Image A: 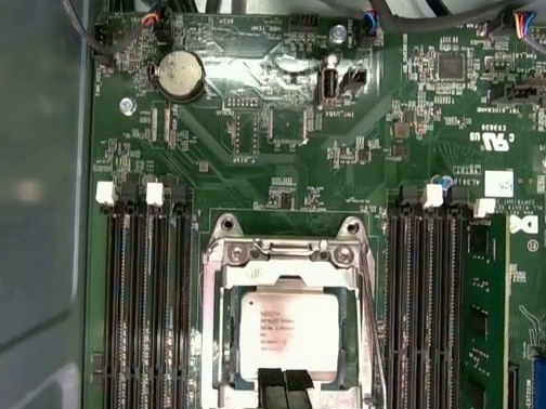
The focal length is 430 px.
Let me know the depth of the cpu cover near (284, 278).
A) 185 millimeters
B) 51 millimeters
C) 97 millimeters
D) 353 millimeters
A
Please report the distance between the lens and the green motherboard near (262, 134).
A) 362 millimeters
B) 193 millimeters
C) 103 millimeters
B
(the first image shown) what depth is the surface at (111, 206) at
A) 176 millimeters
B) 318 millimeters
A
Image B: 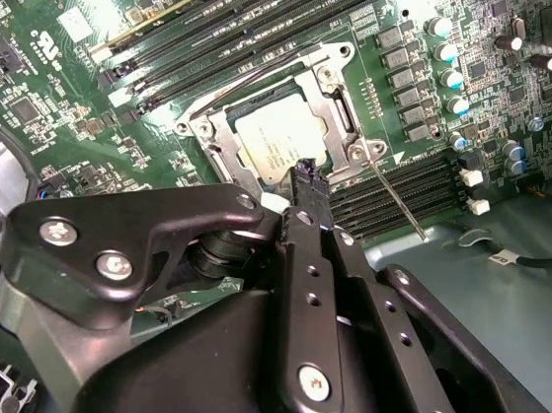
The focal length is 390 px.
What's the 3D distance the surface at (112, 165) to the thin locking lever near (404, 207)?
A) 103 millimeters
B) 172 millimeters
B
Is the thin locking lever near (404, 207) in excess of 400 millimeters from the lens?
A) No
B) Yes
A
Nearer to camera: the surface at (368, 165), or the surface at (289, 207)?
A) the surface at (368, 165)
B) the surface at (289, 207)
B
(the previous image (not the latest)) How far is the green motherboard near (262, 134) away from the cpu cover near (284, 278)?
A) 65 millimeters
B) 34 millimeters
A
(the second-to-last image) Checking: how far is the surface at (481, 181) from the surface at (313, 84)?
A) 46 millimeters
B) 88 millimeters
B
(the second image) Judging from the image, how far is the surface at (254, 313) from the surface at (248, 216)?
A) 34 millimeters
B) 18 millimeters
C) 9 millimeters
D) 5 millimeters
A
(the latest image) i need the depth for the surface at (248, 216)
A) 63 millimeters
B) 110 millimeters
B
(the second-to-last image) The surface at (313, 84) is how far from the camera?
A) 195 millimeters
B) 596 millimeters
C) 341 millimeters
A
